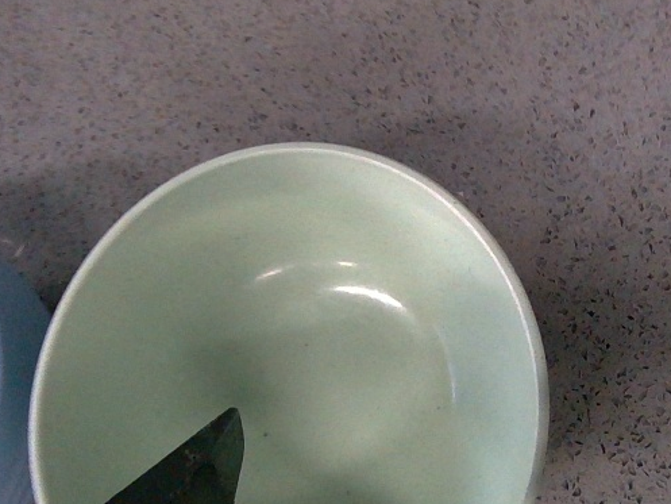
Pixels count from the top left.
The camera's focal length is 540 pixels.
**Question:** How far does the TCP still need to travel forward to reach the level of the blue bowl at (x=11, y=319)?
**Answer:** 55 mm along the approach axis.

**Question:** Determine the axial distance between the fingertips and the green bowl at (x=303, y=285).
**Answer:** About 82 mm, forward only.

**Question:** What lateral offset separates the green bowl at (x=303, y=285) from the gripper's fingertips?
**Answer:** Looks like 43 mm left.

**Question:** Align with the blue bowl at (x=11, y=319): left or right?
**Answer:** Left!

